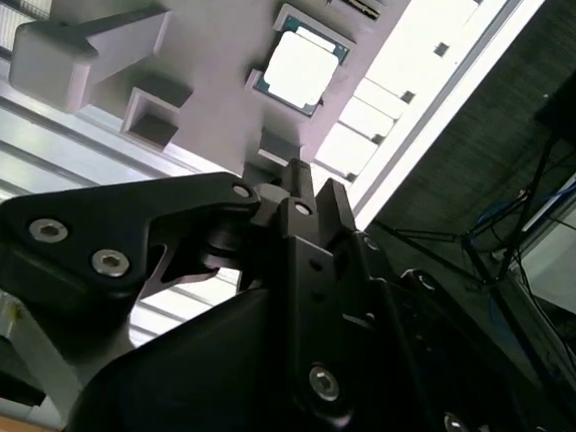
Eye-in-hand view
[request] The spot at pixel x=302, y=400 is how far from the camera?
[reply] Around 6.2cm
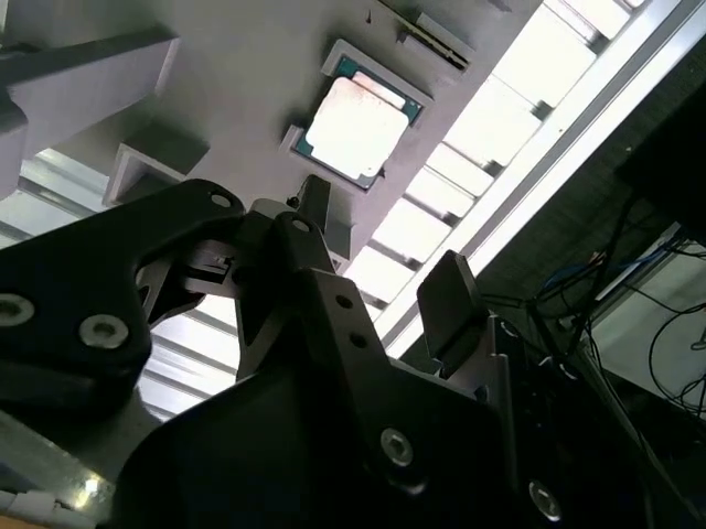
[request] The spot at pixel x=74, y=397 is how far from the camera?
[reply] Around 6.2cm
